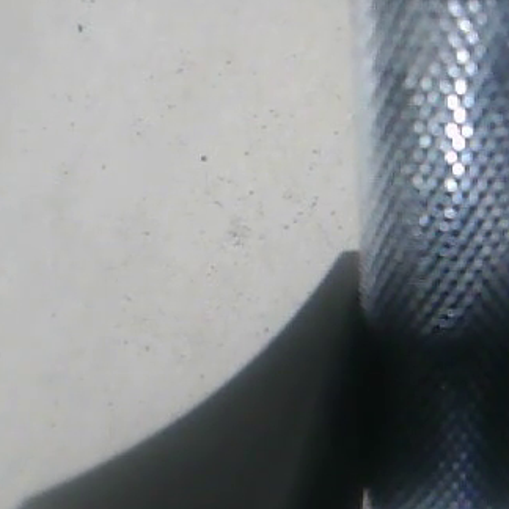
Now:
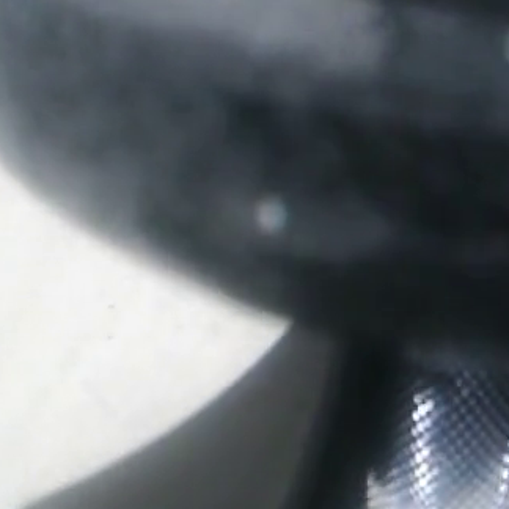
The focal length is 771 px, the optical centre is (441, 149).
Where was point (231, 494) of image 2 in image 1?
on the gripper
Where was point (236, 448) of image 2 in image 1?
on the gripper
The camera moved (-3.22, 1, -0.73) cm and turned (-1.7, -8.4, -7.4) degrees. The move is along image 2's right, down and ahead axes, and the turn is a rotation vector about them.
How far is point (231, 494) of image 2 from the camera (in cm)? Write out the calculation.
Match in image 1: it moves with the camera, so can't triangulate
Depth by eye ~ 6.2 cm
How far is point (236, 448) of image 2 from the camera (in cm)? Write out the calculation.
Match in image 1: it moves with the camera, so can't triangulate
Depth by eye ~ 7.0 cm
